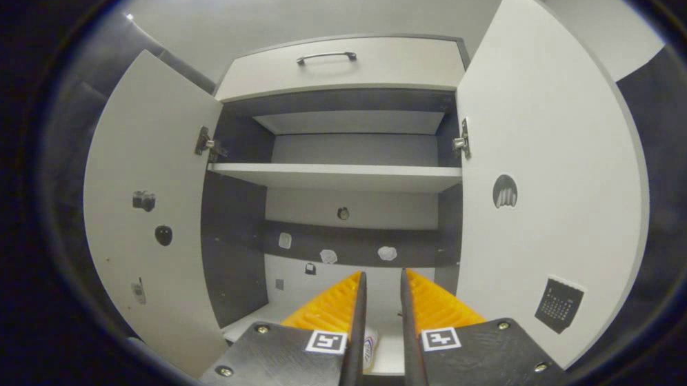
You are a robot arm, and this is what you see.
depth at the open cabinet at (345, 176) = 0.389 meters
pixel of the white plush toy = not in view
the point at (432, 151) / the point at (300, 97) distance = 0.394 meters
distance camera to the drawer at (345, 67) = 0.344 meters
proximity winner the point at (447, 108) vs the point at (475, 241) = the point at (475, 241)
